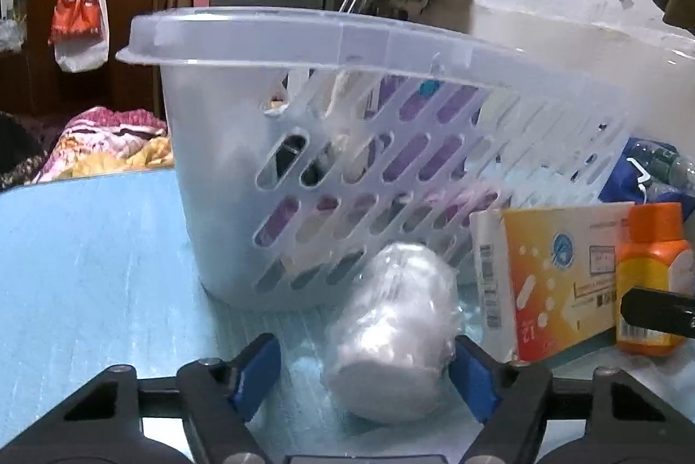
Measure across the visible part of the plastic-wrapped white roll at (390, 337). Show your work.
Real size ≈ 6.9 cm
Edges: (367, 419), (418, 244)
Size in the image = √((418 − 367)² + (419 − 244)²) = 182 px
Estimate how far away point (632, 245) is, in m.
0.187
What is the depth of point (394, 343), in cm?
12.4
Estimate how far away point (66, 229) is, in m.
0.211
